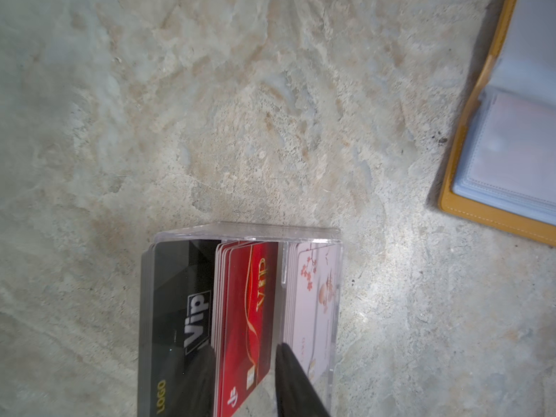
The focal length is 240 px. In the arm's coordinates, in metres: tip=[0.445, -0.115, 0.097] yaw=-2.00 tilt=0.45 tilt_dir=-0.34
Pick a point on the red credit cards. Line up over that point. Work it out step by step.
Red credit cards: at (248, 317)
Spot straight below the gripper: (244, 320)
Gap right in the picture: about 0.003 m
Gap up in the picture: about -0.001 m
Picture right, in the arm's axes = (cos(yaw), sin(yaw)) = (cos(-2.00), sin(-2.00)) = (-0.416, -0.909)
Picture up, in the arm's axes = (-sin(yaw), cos(yaw)) = (0.909, -0.416)
Move = gap right * picture right + gap up * picture up = 0.003 * (-0.416, -0.909) + (-0.001) * (0.909, -0.416) = (-0.002, -0.002) m
New position = tip + move = (0.445, -0.115) + (-0.002, -0.002) = (0.443, -0.117) m
Length of the move = sqrt((-0.002)^2 + (-0.002)^2) = 0.003 m
Lined up before the move (within 0.02 m)? 0.003 < 0.02, so yes
